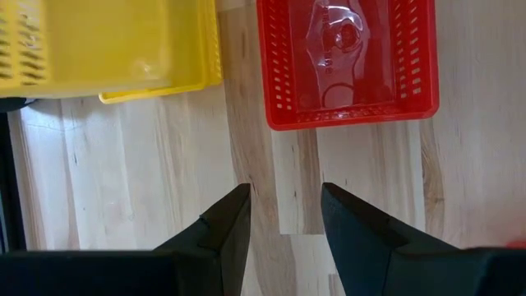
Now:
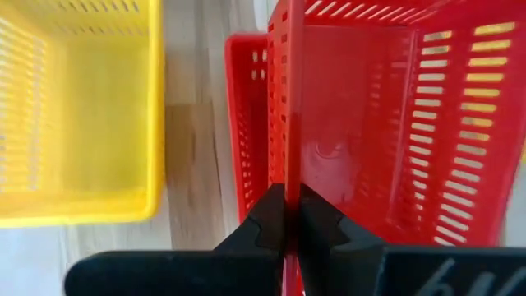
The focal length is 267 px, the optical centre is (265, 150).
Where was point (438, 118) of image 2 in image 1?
out of view
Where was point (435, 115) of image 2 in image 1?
out of view
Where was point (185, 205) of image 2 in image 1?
[237, 95]
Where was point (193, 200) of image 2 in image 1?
[243, 90]
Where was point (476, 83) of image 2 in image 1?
out of view
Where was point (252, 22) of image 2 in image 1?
out of view
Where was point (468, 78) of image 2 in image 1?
out of view
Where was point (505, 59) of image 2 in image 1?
out of view
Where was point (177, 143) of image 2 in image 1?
[230, 43]
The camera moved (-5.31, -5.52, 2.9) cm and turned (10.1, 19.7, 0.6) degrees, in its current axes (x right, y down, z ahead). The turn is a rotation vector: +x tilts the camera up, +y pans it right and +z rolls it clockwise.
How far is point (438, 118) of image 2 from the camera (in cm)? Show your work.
Same point in image 1: out of view, so can't triangulate
Estimated depth: about 17.2 cm
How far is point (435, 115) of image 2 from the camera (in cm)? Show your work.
Same point in image 1: out of view, so can't triangulate
Estimated depth: about 17.4 cm
